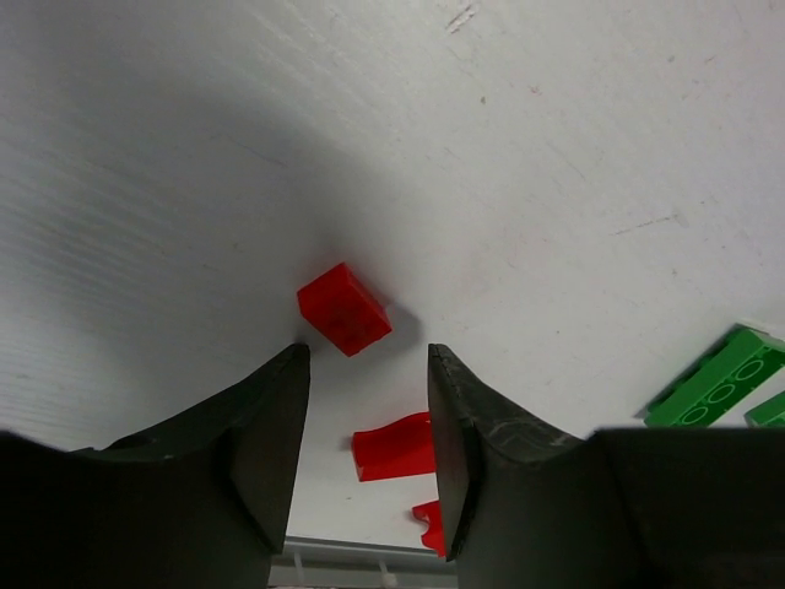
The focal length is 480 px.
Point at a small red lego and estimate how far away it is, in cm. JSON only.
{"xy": [336, 303], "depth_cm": 13.1}
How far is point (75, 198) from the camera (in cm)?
10.3
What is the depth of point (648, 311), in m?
0.184
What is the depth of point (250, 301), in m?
0.132
